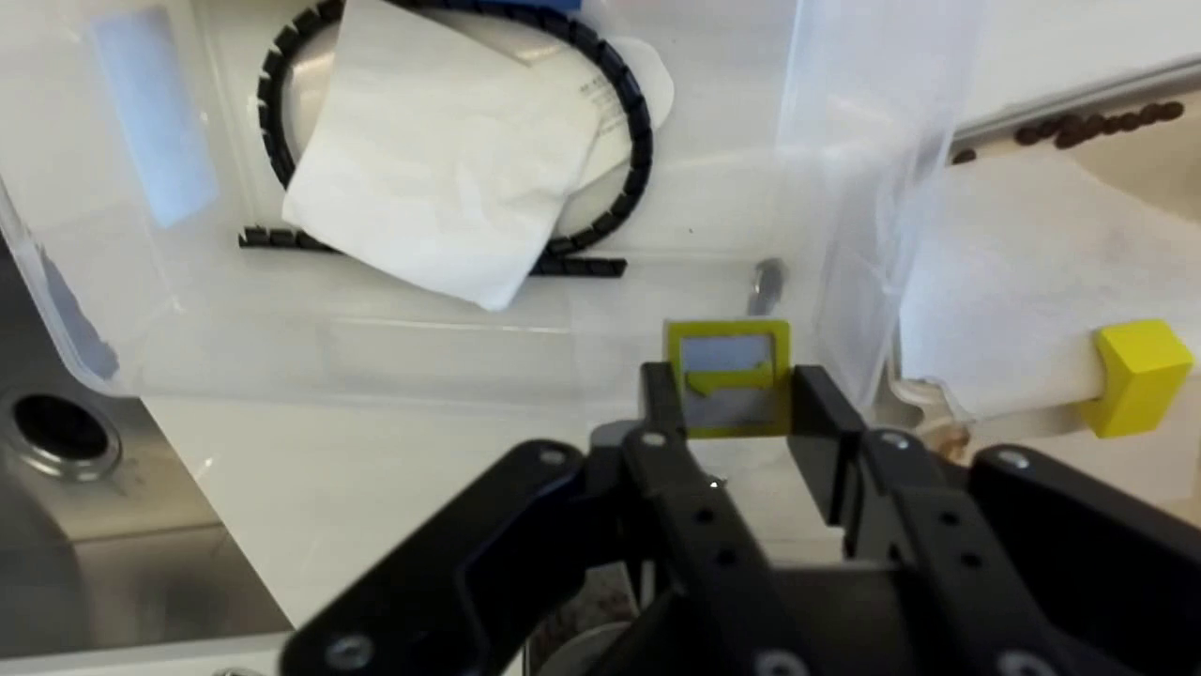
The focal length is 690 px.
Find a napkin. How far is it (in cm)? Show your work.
Pixel: (441, 161)
Endpoints: (324, 107), (558, 215)
Size in the image = sqrt((558 - 324)^2 + (215 - 107)^2) = 258 px
Physical size: about 12.2 cm
Distance from the camera = focal length * physical size / size in the image = 690 * 12.2 / 258 = 32.6 cm
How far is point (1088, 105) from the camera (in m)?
0.32
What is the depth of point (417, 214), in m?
0.34
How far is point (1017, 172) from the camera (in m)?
0.34
